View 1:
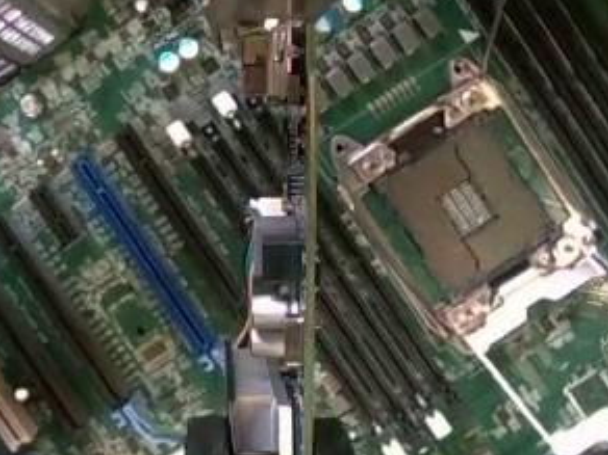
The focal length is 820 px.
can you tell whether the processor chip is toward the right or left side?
right

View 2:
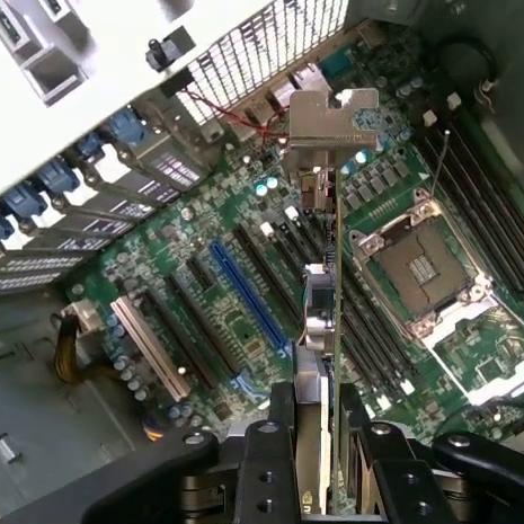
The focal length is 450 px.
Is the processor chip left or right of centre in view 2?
right

